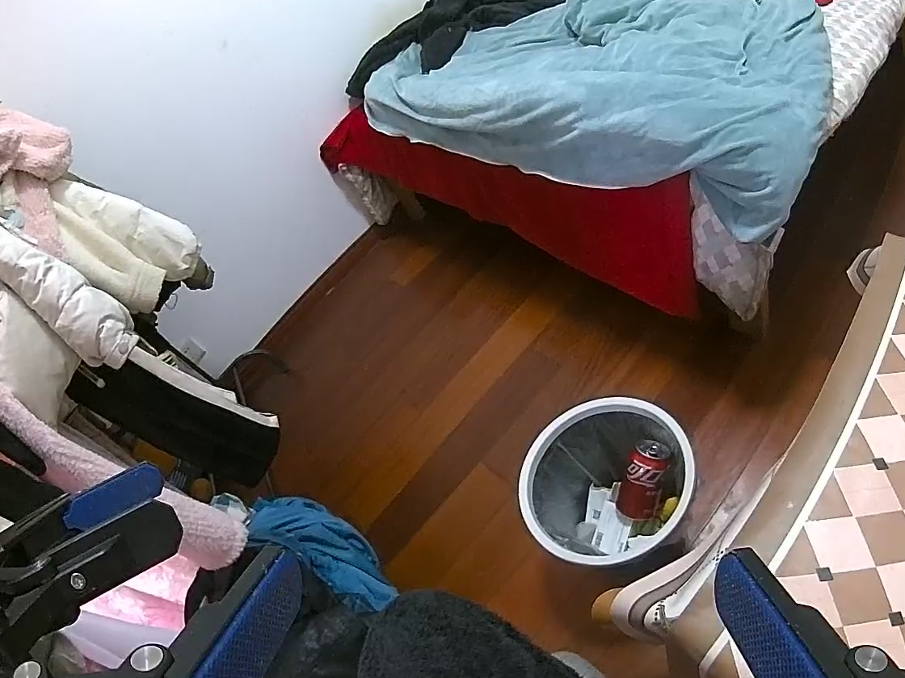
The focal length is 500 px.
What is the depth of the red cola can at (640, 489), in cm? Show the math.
Physical size ≈ 12.3 cm
Edge pixels: (632, 519), (654, 440)
Apparent size = sqrt((654 - 632)^2 + (519 - 440)^2) = 82 px
Distance from the camera = focal length * physical size / apparent size = 500 * 12.3 / 82 = 75.0 cm
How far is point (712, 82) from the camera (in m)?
0.610
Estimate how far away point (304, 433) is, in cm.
141.5
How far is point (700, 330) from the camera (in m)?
1.040
